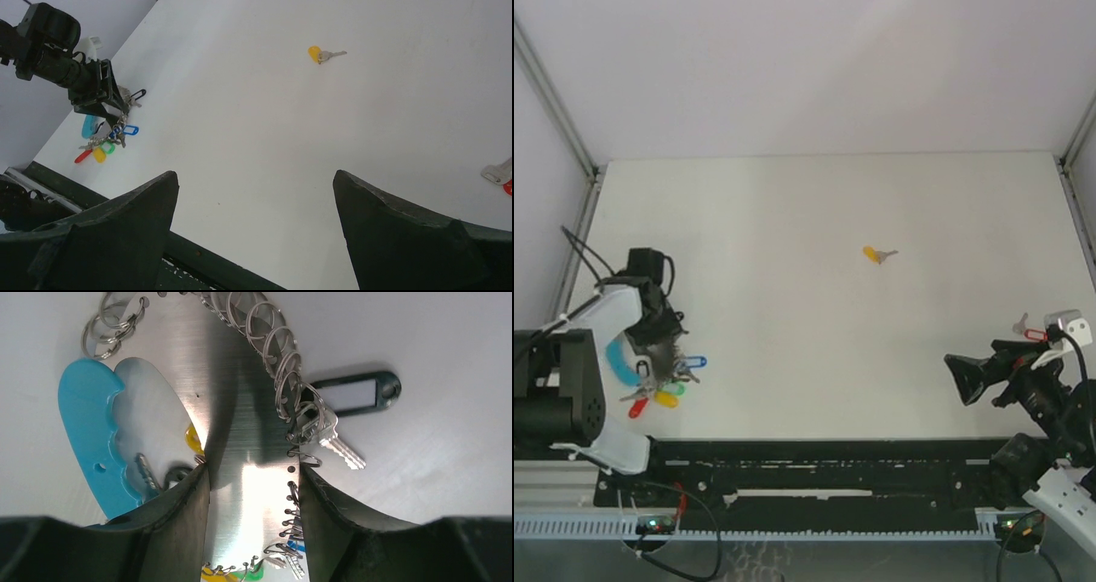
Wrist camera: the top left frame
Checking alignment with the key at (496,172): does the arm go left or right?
right
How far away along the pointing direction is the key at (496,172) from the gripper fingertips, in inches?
3.3
